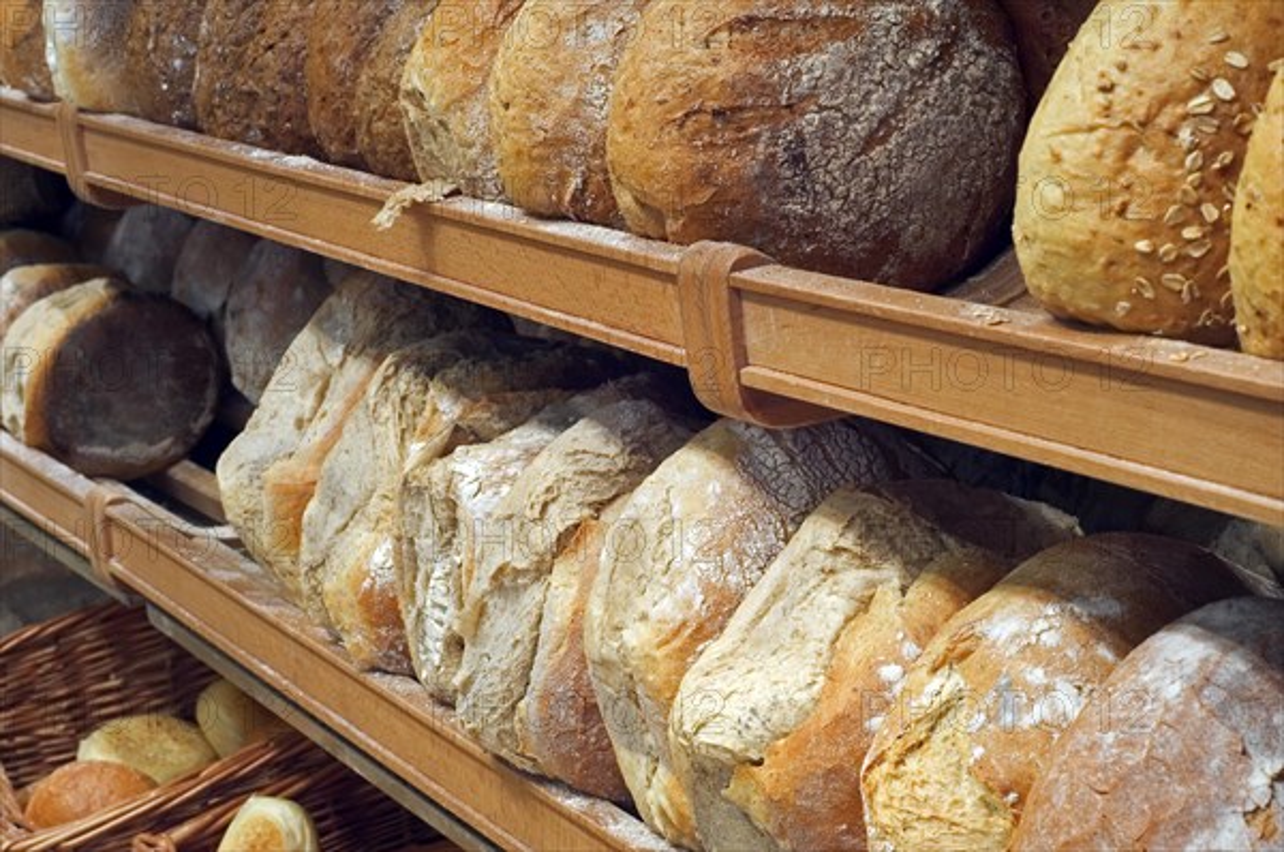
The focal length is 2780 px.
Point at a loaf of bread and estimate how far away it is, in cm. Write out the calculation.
Location: (705, 572)
Edges: (610, 735), (790, 431)
Apparent size = √((790 − 610)² + (735 − 431)²) = 353 px
Actual size ≈ 21.0 cm
Depth = focal length × actual size / apparent size = 2780 × 21.0 / 353 = 165.4 cm
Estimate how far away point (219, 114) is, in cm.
211.0
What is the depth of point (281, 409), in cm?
219.3
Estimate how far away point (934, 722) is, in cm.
143.2
